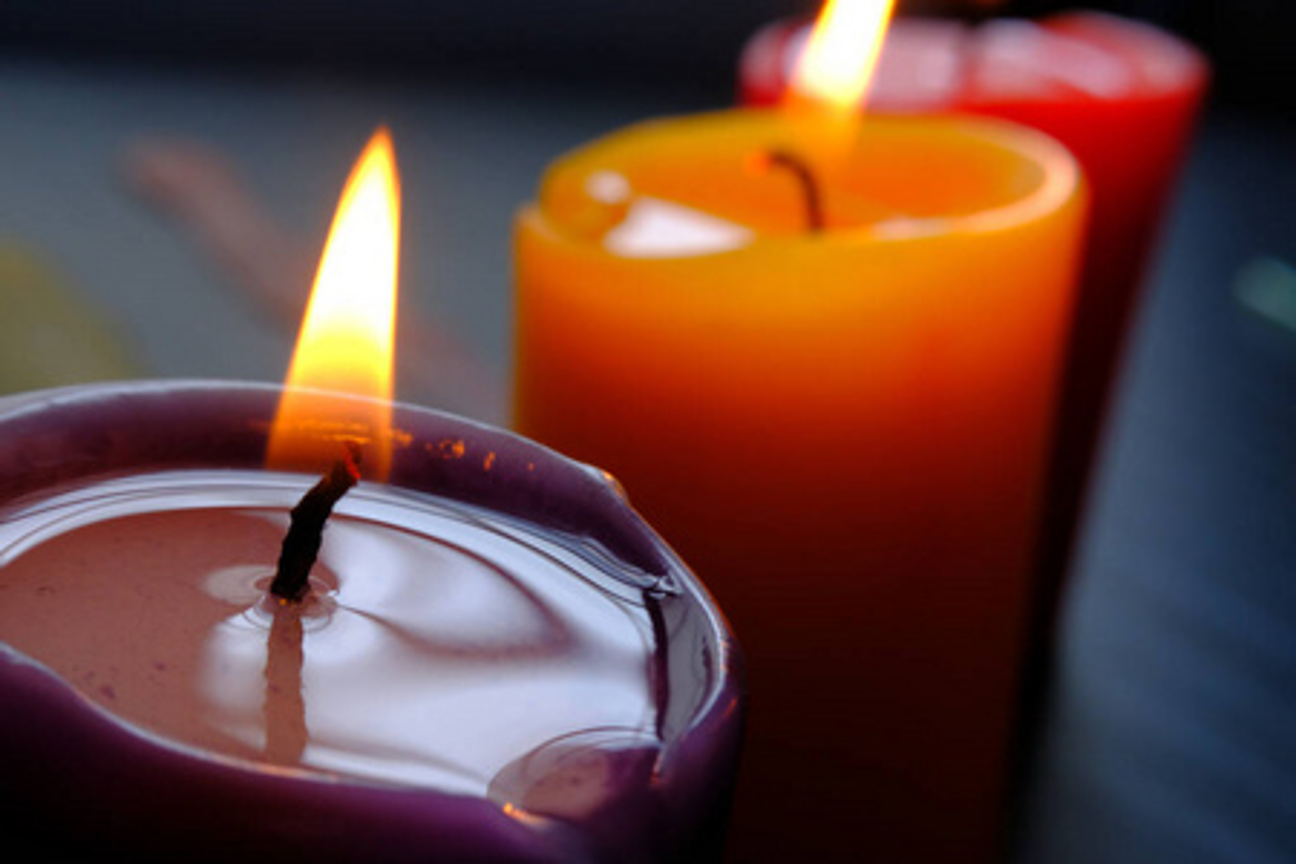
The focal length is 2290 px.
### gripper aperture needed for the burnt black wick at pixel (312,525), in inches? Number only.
0.1

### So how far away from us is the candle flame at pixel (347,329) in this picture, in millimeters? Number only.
190

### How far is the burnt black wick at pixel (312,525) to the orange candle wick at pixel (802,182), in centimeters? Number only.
10.1

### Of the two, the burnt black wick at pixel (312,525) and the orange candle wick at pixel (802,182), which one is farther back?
orange candle wick

